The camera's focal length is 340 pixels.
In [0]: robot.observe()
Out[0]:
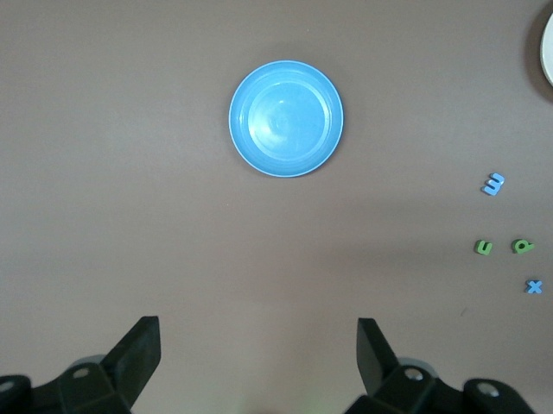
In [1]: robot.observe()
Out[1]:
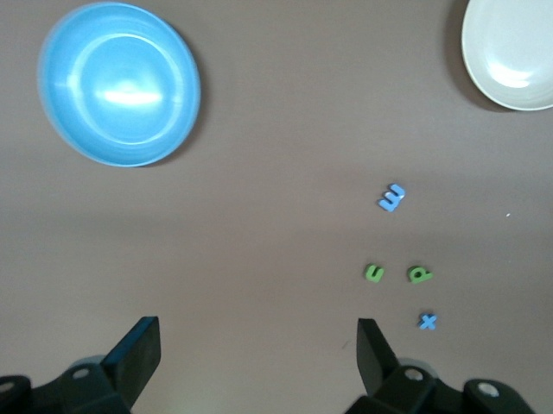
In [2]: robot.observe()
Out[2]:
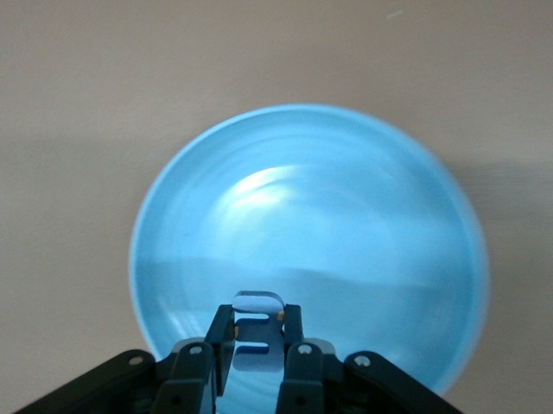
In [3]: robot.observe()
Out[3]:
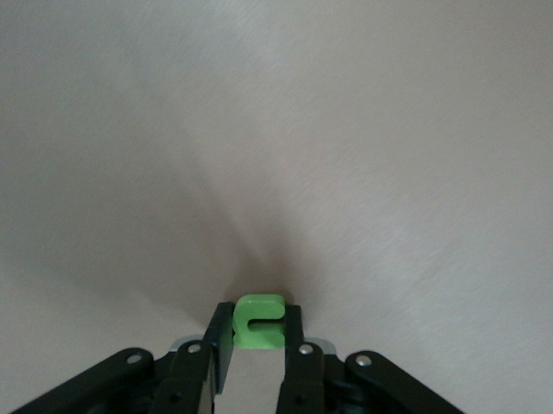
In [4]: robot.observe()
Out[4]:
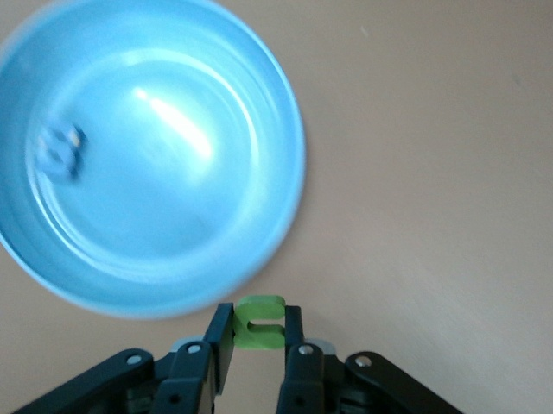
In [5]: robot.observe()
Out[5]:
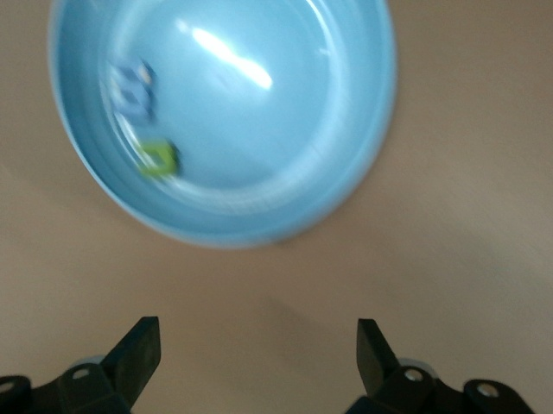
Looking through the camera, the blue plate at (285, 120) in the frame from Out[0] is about 60.4 cm away.
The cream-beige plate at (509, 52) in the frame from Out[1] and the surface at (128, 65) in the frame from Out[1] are 49.7 cm apart.
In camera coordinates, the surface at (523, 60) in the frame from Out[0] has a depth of 57.6 cm.
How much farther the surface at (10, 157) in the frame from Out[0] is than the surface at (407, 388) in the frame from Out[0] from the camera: 54.0 cm.
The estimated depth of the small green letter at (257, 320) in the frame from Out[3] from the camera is 15.5 cm.
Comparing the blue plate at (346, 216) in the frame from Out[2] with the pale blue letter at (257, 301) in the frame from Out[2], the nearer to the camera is the pale blue letter.
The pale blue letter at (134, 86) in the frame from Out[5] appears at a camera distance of 21.1 cm.
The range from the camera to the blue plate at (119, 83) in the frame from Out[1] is 44.0 cm.
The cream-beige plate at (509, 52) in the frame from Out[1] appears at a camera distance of 43.2 cm.
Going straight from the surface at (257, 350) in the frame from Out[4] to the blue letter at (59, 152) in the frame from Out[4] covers 18.5 cm.
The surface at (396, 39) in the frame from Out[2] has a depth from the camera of 19.0 cm.
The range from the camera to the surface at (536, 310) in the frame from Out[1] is 53.3 cm.
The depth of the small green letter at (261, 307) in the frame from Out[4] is 15.0 cm.
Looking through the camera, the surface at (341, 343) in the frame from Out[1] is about 53.8 cm away.
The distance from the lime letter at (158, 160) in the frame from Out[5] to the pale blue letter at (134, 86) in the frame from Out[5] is 4.8 cm.
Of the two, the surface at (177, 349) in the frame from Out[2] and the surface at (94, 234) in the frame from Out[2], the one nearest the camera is the surface at (177, 349) in the frame from Out[2].
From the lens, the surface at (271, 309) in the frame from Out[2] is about 14.9 cm away.
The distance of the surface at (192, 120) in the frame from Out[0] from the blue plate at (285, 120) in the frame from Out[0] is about 17.0 cm.
